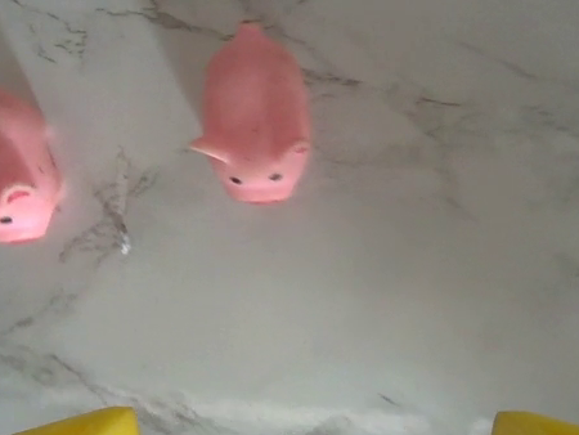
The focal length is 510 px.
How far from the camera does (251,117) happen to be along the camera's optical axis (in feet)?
0.453

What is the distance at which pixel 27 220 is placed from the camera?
15.4cm

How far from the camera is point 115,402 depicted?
0.562ft

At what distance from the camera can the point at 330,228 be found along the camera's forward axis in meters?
0.162

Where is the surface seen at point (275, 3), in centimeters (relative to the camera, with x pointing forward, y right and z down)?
(16.1, -0.4, -6.7)

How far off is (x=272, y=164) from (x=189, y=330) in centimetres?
6.6

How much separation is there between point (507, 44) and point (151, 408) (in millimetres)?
165

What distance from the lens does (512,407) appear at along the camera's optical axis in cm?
16.0

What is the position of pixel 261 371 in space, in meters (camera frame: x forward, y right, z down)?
(0.166, -0.009, 0.051)

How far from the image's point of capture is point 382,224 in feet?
0.528

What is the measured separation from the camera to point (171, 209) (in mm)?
167

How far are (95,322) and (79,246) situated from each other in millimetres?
26

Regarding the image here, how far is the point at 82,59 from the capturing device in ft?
0.548

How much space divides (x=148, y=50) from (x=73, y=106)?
3.0cm

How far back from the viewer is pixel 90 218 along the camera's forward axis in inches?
6.66

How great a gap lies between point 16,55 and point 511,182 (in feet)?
0.537

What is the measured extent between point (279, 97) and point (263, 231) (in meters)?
0.045

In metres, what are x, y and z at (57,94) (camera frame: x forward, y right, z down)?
(0.168, -0.075, -0.040)
